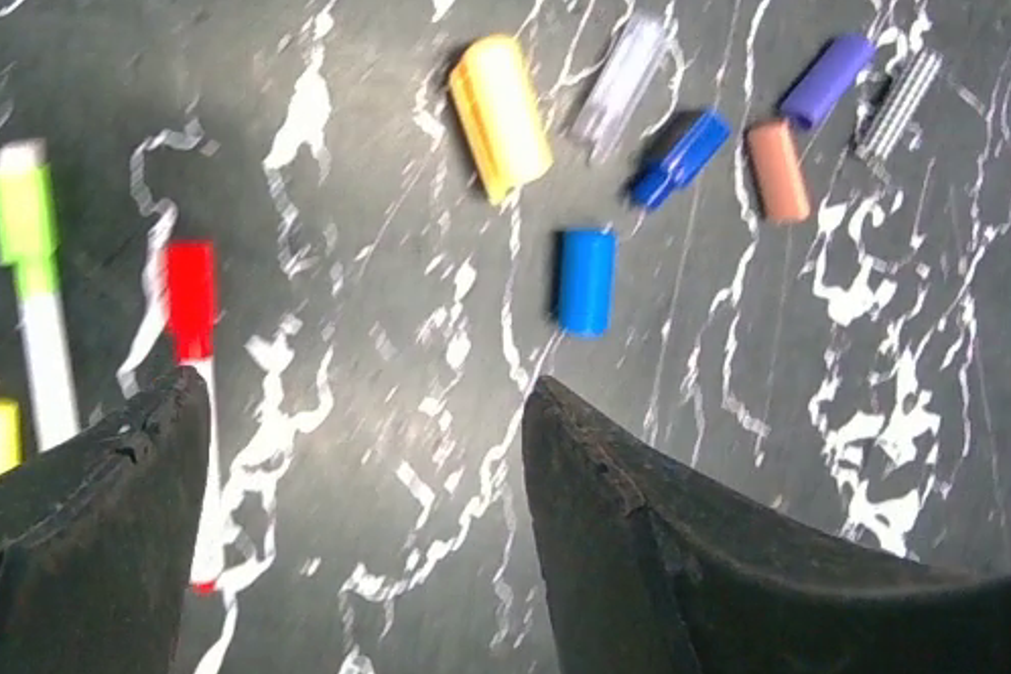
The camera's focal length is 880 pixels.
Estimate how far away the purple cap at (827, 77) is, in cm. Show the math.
Real size ≈ 3.5 cm
Opposite edges: (790, 123), (862, 35)
Apparent size = √((862 - 790)² + (123 - 35)²) = 114 px
Depth = focal length · real size / apparent size = 880 · 3.5 / 114 = 27.0 cm
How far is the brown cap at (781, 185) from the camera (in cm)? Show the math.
Real size ≈ 3.2 cm
Opposite edges: (766, 122), (790, 221)
Apparent size = √((790 - 766)² + (221 - 122)²) = 102 px
Depth = focal length · real size / apparent size = 880 · 3.2 / 102 = 27.6 cm
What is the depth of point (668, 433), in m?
0.29
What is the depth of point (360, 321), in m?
0.27
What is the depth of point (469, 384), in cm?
27.5
